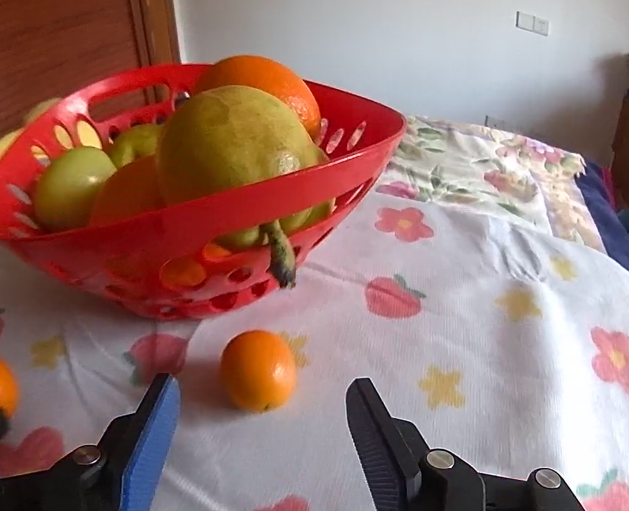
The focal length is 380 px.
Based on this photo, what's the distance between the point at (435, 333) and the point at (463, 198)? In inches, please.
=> I'd say 28.5 in.
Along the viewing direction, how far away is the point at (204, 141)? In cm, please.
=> 11.7 cm.
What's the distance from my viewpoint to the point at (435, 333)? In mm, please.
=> 196 mm.
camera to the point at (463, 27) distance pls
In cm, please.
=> It's 153.2 cm away.
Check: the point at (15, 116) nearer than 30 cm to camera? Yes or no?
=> no
